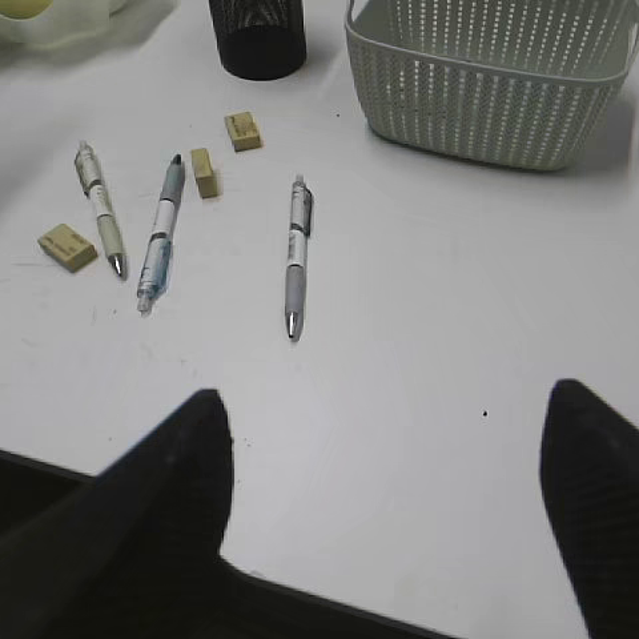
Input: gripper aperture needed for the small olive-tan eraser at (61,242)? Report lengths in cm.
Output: 2
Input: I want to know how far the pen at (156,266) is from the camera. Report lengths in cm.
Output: 43
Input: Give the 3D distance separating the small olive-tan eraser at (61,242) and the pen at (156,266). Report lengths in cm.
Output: 6
